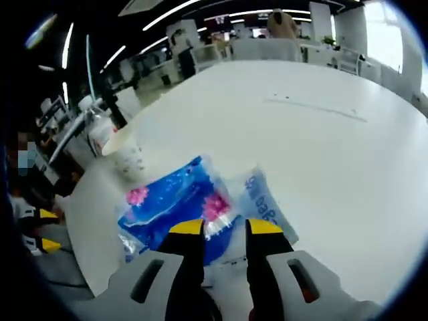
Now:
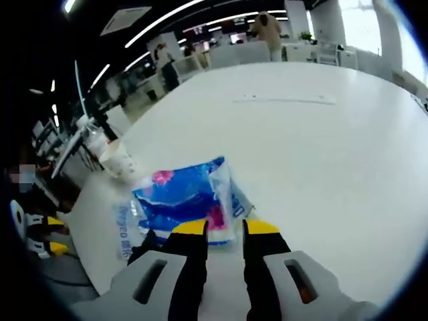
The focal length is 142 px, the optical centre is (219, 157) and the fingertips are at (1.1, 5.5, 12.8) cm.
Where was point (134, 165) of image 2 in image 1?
[144, 161]
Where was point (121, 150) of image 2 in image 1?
[130, 142]
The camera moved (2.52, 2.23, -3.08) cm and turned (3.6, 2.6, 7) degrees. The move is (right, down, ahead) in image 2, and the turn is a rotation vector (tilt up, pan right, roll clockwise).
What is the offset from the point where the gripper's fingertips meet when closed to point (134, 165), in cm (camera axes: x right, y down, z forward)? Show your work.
In image 1: (144, 161)
Lens distortion: large, but it mostly cancels out here
Corrected for the turn = (144, 161) rotated by (-3.6, -2.6, -7) degrees = (137, 180)
Disparity in y = 180 − 165 = 15 px
Pixels from centre = 180 − 157 = 23 px
Depth = (focal length × move down − pixels from centre × move ahead) ÷ disparity = (142 × 2.23 − 23 × (-3.08)) ÷ 15 = (316.66 − (-70.84)) ÷ 15 = 387.5 ÷ 15 = 25.8 cm
Right of the camera ≈ -17.7 cm
Down from the camera ≈ 1.7 cm
From the fingertips = (right, down, depth) − fingertips = (-17.7, 1.7, 25.8) − (1.1, 5.5, 12.8) = (-18.8, -3.8, 13.0) cm
If I closed now, would that point be between the fingertips? no
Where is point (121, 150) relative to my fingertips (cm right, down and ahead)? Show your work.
In image 1: (130, 142)
Lens distortion: too large to triangulate
Estimated depth ≈ 22.0 cm
Right of the camera ≈ -18.5 cm
Down from the camera ≈ -1.3 cm
From the fingertips = (right, down, depth) − fingertips = (-18.5, -1.3, 22.0) − (1.1, 5.5, 12.8) = (-19.6, -6.8, 9.2) cm
If I closed now, would that point be between the fingertips? no
